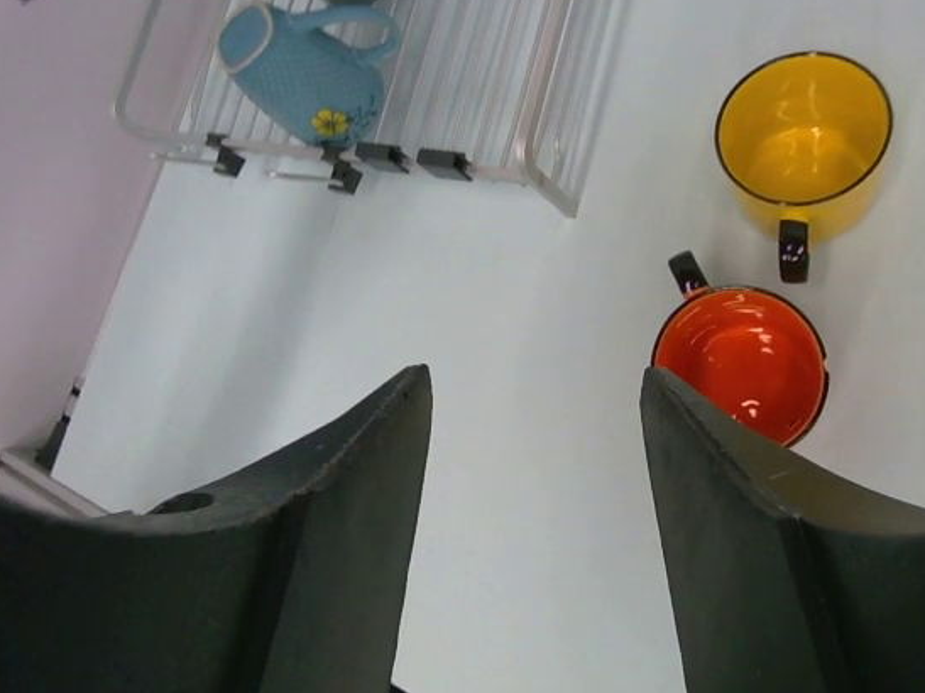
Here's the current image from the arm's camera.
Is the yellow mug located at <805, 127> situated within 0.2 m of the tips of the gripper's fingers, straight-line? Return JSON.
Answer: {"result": false}
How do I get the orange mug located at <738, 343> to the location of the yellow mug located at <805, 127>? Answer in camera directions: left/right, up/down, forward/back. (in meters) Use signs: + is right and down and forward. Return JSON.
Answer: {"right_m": 0.045, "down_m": -0.134, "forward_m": 0.006}
